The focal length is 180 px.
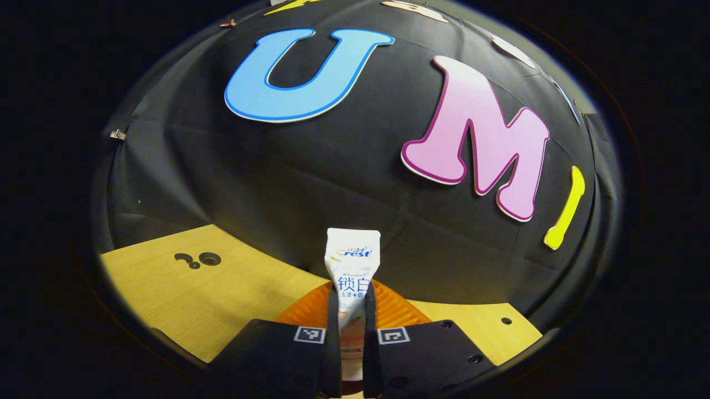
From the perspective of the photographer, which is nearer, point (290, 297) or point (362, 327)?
point (362, 327)

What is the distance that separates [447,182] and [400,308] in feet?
0.785

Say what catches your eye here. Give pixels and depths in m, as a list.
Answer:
- white toothpaste tube (352, 266): 0.133 m

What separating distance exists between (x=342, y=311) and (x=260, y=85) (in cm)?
40.9

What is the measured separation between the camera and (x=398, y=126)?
0.819 feet

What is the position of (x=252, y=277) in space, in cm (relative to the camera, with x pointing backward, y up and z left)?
(-29.7, -17.7, 21.5)

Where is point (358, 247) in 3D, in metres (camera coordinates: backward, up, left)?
(-0.144, -0.042, -0.004)

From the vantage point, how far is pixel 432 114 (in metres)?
0.235

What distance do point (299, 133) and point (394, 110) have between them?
163 millimetres

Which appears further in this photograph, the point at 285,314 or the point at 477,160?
the point at 477,160

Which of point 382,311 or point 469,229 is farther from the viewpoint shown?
point 469,229

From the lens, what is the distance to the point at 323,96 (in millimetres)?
241

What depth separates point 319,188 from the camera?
0.300 meters

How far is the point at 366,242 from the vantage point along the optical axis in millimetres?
148

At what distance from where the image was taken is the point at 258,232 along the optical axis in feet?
1.206

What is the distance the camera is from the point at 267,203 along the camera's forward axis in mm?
331

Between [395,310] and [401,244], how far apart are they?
23.2 cm

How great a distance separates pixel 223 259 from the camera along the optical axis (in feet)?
1.002
